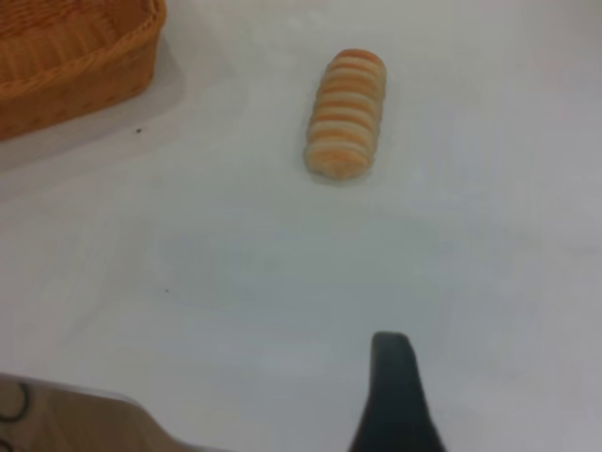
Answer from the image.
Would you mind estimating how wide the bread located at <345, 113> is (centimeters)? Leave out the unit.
6.2

